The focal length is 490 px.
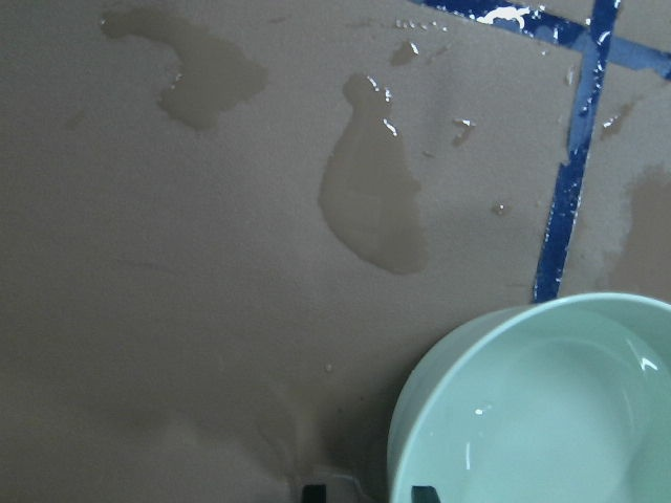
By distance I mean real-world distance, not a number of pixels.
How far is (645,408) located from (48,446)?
0.663 ft

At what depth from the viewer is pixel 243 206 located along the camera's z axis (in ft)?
0.523

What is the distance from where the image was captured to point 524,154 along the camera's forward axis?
17.3cm

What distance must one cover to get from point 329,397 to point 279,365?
2.1 cm

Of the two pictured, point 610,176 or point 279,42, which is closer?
point 279,42

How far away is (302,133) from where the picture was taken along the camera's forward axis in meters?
0.161

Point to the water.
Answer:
(546, 420)

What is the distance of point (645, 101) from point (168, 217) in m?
0.175

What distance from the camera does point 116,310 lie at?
0.156 meters

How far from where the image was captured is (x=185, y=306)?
15.9 cm

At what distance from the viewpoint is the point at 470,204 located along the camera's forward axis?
0.171 m

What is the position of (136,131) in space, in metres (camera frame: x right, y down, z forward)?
(-0.063, -0.039, 0.153)

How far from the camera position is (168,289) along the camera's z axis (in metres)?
0.158

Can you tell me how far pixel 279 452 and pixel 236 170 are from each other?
0.096 meters

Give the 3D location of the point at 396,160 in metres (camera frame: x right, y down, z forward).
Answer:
(0.021, -0.032, 0.166)

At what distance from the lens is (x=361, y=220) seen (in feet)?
0.543

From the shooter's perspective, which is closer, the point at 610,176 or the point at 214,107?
the point at 214,107
